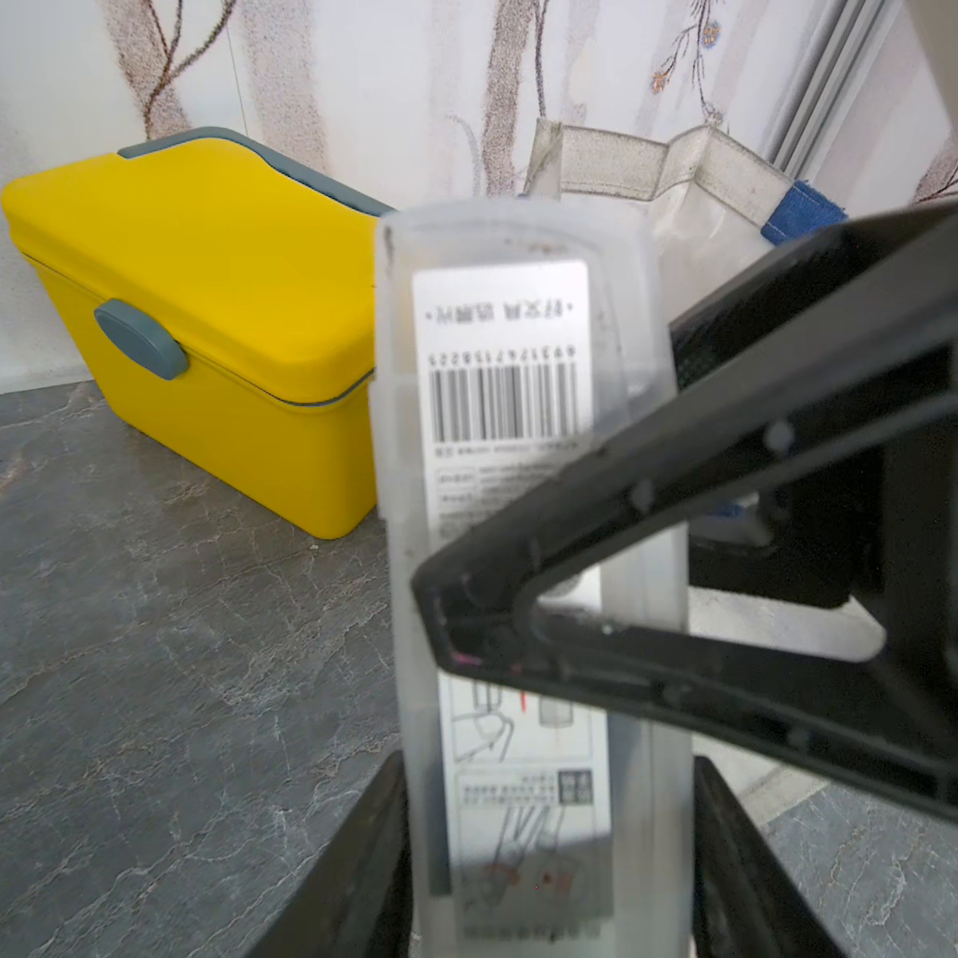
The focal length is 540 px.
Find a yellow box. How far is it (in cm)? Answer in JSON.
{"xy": [204, 264], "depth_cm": 26.8}
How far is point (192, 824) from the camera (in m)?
0.257
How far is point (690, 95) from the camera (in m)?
0.555
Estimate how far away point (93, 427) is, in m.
0.373
